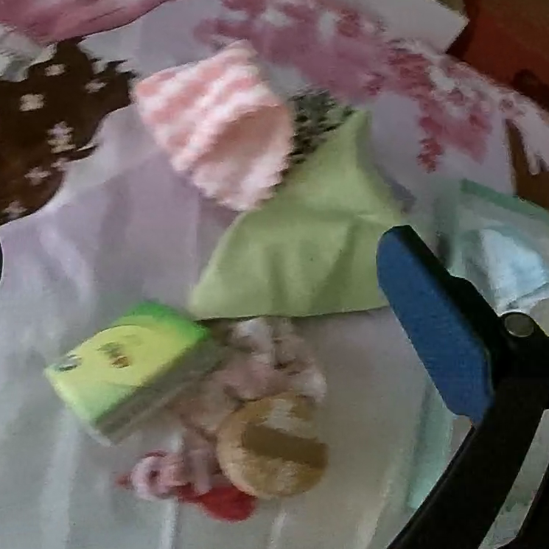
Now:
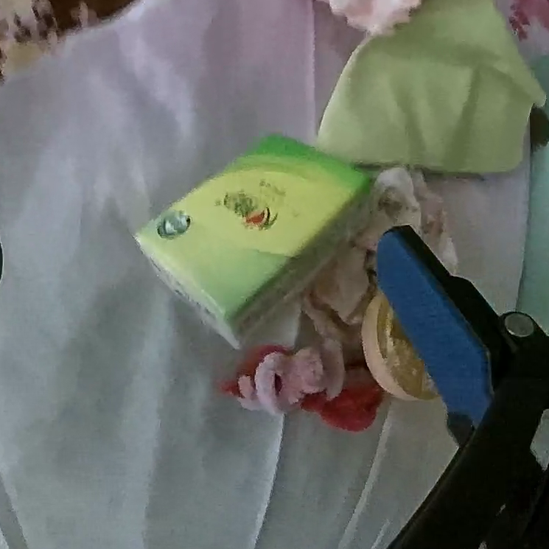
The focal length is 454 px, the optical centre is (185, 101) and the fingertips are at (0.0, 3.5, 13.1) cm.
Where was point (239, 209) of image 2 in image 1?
[111, 354]
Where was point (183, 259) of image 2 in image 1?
[73, 387]
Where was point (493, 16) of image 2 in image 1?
[365, 174]
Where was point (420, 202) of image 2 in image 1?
[277, 345]
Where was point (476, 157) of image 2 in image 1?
[353, 298]
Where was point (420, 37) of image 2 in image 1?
[292, 204]
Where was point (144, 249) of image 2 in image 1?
[51, 380]
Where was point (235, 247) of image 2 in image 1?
[105, 380]
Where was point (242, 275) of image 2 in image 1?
[106, 399]
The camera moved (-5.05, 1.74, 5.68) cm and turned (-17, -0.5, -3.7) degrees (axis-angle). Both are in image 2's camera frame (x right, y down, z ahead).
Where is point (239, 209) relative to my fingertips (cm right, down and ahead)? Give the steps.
Match in image 1: (111, 354)
Lens distortion: too large to triangulate
Estimated depth ≈ 13.1 cm
Right of the camera = (x - centre x) * depth / focal length = (239 - 185) * 13.1 / 454 = 1.6 cm
Down from the camera = (y - centre y) * depth / focal length = (209 - 101) * 13.1 / 454 = 3.1 cm
Offset = (right, down, depth) - fingertips = (1.6, 3.1, 13.1) - (0.0, 3.5, 13.1) = (1.6, -0.4, 0.0) cm
Would closing now pinch that exact spot? yes
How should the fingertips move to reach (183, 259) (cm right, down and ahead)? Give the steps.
Match in image 1: (73, 387)
Lens distortion: too large to triangulate
Estimated depth ≈ 12.0 cm
Right of the camera = (x - centre x) * depth / focal length = (183 - 185) * 12.0 / 454 = -0.1 cm
Down from the camera = (y - centre y) * depth / focal length = (259 - 101) * 12.0 / 454 = 4.2 cm
Offset = (right, down, depth) - fingertips = (-0.1, 4.2, 12.0) - (0.0, 3.5, 13.1) = (-0.1, 0.7, -1.1) cm
Would closing now pinch that exact spot? yes
